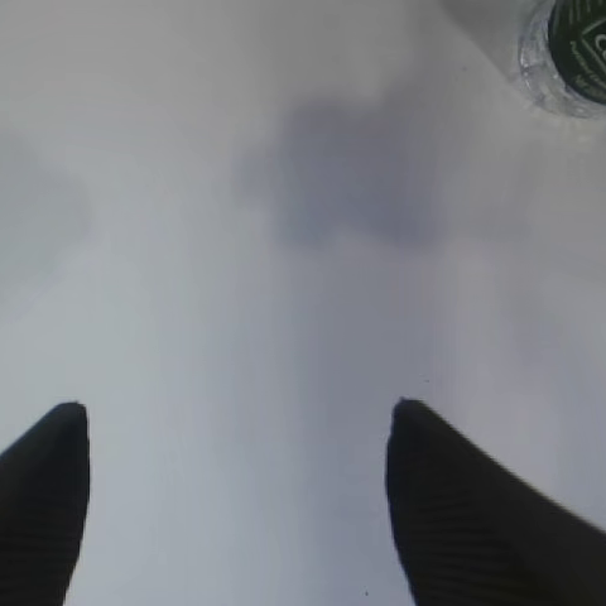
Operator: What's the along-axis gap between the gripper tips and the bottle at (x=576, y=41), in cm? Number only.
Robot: 16.6
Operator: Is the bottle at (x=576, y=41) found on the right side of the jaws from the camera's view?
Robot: yes
